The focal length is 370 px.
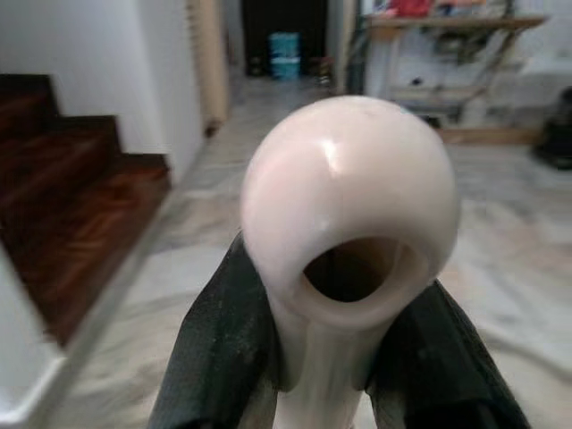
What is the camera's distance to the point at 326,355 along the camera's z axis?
0.06 m

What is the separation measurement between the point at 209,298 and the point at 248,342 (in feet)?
0.04

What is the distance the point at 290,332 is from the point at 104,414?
0.97 m

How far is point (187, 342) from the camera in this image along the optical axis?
60mm

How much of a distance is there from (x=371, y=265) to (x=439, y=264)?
0.01m

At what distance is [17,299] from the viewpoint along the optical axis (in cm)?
74.6

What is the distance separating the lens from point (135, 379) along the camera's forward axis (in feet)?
2.88

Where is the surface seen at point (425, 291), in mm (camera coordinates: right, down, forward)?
(25, 14, 66)

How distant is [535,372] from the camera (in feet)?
2.85

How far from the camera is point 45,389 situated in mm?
798

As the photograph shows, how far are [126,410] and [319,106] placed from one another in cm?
96.8

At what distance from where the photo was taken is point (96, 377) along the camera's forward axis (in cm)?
88.4

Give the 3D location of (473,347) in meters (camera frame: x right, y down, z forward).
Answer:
(0.031, 0.022, 0.061)

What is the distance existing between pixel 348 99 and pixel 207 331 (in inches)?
1.70

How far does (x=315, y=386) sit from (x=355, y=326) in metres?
0.02

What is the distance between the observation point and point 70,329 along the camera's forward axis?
869 mm

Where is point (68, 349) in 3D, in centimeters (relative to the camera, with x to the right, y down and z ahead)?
(-52.0, 31.8, 86.0)

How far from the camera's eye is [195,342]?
0.192ft
